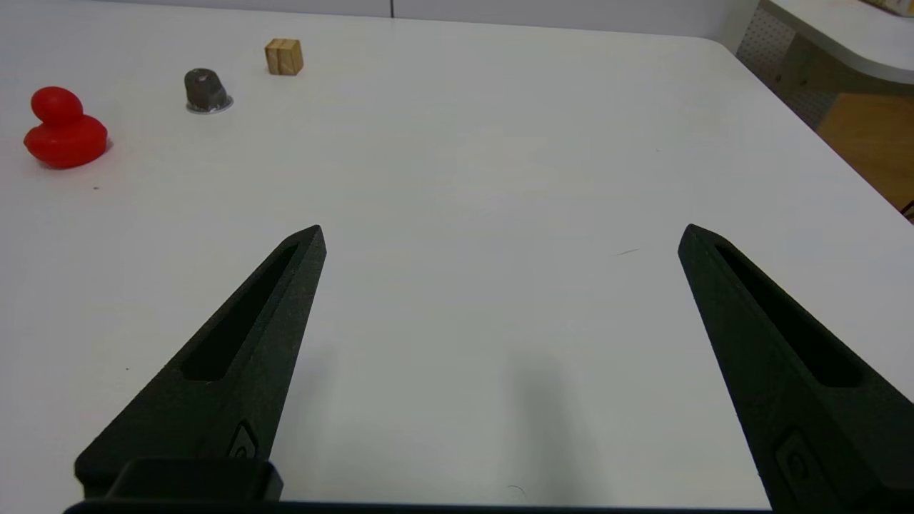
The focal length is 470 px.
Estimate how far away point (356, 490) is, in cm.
17.3
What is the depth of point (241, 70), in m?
0.441
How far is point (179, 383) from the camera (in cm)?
7.3
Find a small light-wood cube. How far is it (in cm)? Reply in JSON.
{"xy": [283, 48], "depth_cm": 41.7}
